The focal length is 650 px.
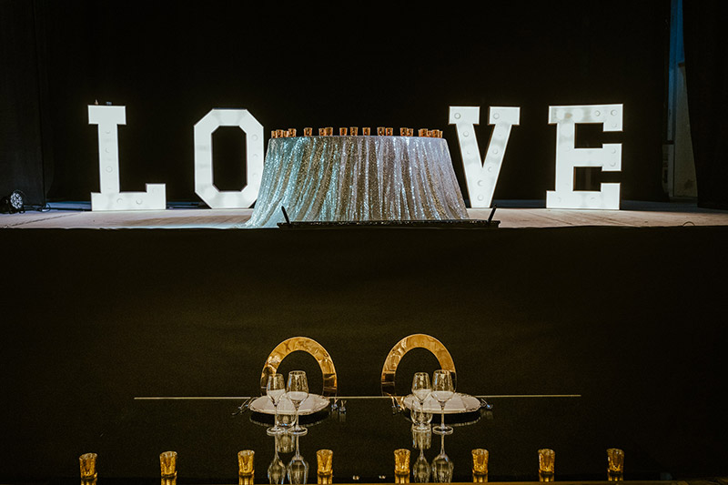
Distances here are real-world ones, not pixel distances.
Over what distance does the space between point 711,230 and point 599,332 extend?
71cm

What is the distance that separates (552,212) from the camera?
4918 millimetres

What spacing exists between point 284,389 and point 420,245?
1096 millimetres

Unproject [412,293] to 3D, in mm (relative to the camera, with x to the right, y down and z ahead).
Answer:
(212, 221, 2807)

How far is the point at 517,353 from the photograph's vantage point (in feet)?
9.18

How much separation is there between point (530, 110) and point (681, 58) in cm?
148

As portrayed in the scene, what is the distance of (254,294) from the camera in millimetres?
2789

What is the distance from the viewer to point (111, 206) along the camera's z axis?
5117mm

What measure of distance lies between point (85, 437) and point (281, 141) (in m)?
2.15

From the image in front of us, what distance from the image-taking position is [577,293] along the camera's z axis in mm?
2838

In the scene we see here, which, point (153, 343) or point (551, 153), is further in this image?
point (551, 153)

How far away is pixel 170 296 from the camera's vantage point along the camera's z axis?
2793mm

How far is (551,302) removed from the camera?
2.83 m

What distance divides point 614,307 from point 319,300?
4.26ft

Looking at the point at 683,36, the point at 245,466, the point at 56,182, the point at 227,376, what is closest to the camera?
the point at 245,466

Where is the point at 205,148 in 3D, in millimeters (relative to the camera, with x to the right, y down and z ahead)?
(-1248, -736, 5074)

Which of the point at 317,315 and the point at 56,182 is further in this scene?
the point at 56,182

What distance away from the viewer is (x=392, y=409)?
1968 mm

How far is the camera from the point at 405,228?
9.21ft

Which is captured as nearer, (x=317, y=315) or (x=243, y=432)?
(x=243, y=432)

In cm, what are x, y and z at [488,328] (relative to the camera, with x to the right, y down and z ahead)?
(54, 38, 281)

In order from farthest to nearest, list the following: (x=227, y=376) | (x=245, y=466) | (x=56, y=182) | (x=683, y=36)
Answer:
(x=56, y=182)
(x=683, y=36)
(x=227, y=376)
(x=245, y=466)

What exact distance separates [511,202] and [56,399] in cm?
462
